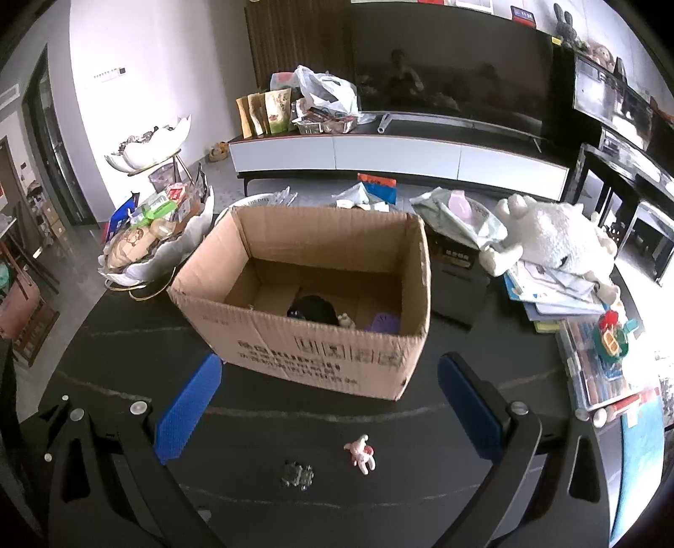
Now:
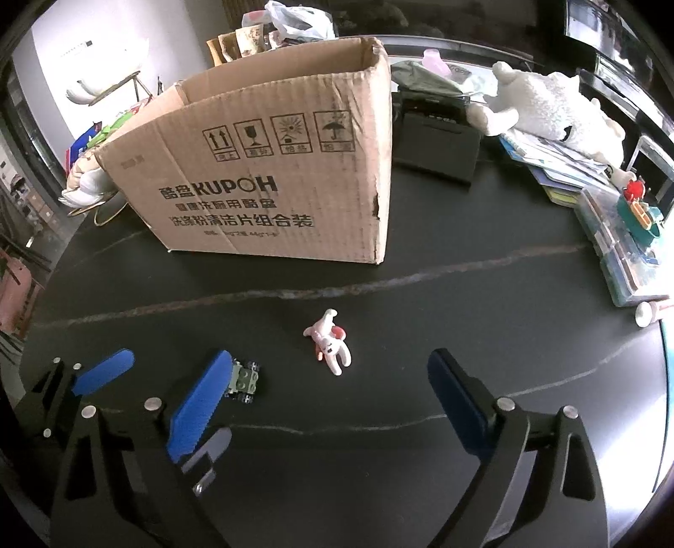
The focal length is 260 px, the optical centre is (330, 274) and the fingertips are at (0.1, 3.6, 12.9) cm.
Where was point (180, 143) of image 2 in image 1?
[270, 333]
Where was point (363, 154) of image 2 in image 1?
[404, 367]
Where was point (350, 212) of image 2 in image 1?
[385, 383]
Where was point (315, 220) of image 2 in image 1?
[360, 382]
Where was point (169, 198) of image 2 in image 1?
[244, 347]
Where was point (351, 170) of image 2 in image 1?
[394, 371]
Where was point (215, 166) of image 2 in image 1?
[296, 350]
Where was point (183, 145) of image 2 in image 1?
[272, 335]
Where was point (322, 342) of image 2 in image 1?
[357, 455]
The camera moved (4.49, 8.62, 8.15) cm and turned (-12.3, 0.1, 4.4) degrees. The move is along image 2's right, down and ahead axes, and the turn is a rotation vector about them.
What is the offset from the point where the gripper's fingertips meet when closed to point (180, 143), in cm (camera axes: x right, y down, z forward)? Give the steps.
Same point in image 1: (270, 333)
Lens distortion: too large to triangulate
Depth: about 12.3 cm
Right of the camera: about -9.0 cm
Down from the camera: about -7.9 cm
Offset = (right, down, depth) - fingertips = (-9.0, -7.9, 12.3) - (0.1, 3.6, 12.9) = (-9.1, -11.5, -0.6) cm
Would the fingertips close on that exact spot? no
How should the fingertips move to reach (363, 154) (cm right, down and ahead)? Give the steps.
Same point in image 1: (404, 367)
Lens distortion: too large to triangulate
Depth: about 11.8 cm
Right of the camera: about 1.7 cm
Down from the camera: about -6.0 cm
Offset = (right, down, depth) - fingertips = (1.7, -6.0, 11.8) - (0.1, 3.6, 12.9) = (1.6, -9.6, -1.1) cm
Would the fingertips close on that exact spot? no
